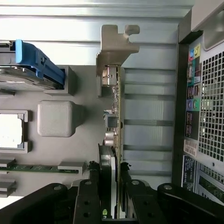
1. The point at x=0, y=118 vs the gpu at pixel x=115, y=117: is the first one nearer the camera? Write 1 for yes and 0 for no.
0
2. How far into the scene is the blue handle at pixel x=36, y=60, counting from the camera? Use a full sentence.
The range from the camera to the blue handle at pixel x=36, y=60 is 0.136m.
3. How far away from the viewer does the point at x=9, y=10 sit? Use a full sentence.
Judging by eye, the point at x=9, y=10 is 0.283m from the camera.
